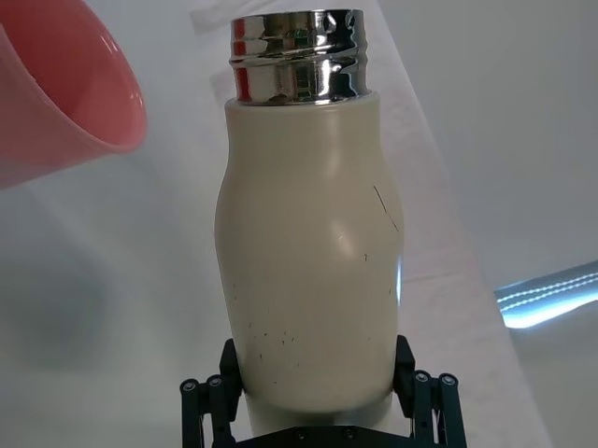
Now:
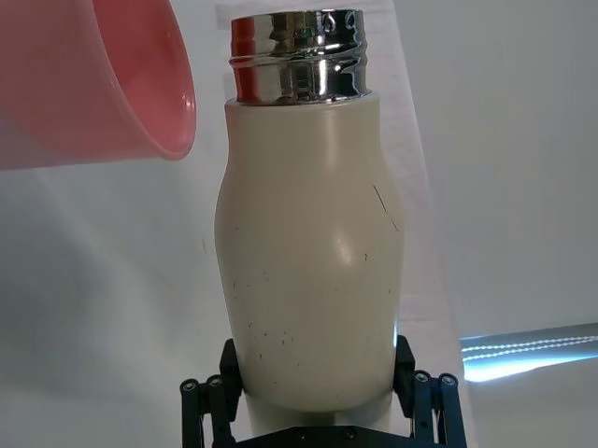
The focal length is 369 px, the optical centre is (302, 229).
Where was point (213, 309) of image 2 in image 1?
hidden
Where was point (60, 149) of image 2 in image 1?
[21, 160]
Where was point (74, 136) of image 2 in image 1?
[26, 146]
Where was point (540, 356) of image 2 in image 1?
[587, 291]
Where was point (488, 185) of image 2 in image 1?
[498, 127]
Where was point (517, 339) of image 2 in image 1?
[560, 278]
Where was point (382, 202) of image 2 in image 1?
moved
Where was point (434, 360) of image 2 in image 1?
[468, 312]
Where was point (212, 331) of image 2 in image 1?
hidden
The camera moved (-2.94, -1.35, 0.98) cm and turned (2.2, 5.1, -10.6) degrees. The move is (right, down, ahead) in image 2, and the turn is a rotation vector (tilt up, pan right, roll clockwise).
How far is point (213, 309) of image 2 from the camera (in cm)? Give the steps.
In image 1: hidden, so can't triangulate
Depth ≈ 38.1 cm
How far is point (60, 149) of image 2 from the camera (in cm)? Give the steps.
In image 1: (21, 160)
Lens distortion: small
Corrected for the turn = (21, 160) rotated by (-2.2, -5.1, 10.6) degrees = (-14, 113)
Parallax in x = -14 - 60 = -74 px
Pixels from centre = -14 - 302 = -316 px
Depth = (focal length · move right - pixels from centre · move ahead) / parallax = (369 · (-2.94) - (-316) · 0.98) / (-74) = (-1084.86 - (-309.68)) / (-74) = -775.18 / (-74) = 10.5 cm
